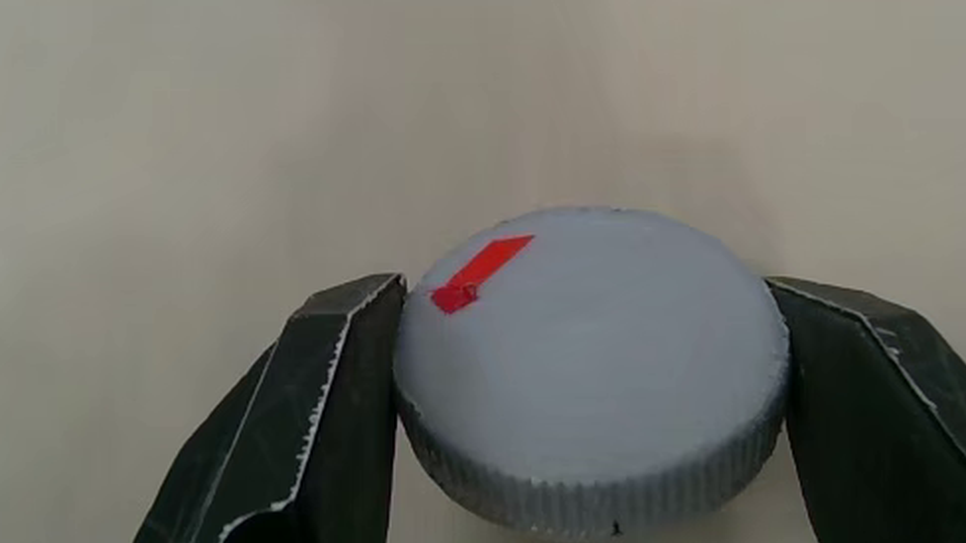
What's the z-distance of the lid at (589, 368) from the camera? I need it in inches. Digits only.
3.3
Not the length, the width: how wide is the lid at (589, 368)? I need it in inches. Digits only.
1.7
